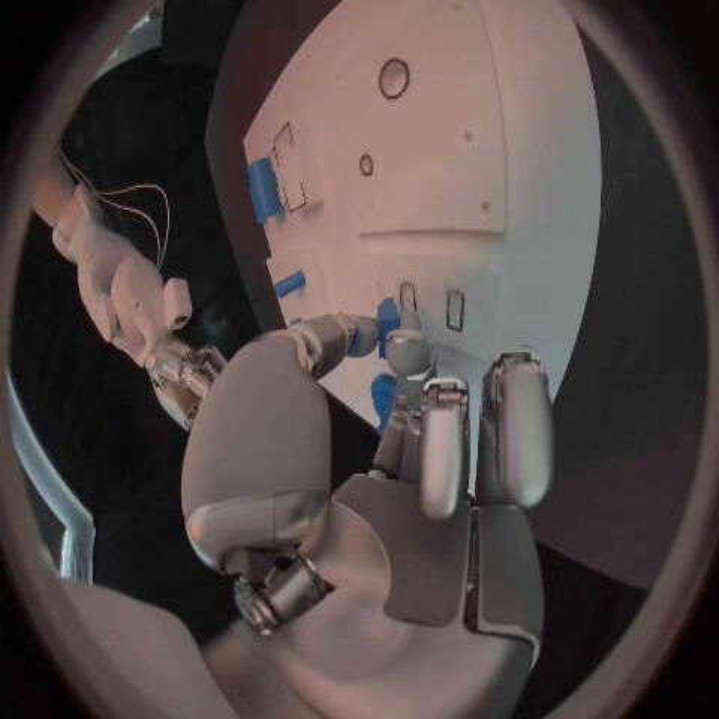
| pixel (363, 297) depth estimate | 183 millimeters |
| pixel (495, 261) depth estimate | 101 millimeters |
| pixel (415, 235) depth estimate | 127 millimeters |
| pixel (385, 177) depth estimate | 119 millimeters |
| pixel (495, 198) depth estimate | 85 millimeters |
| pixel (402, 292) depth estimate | 153 millimeters |
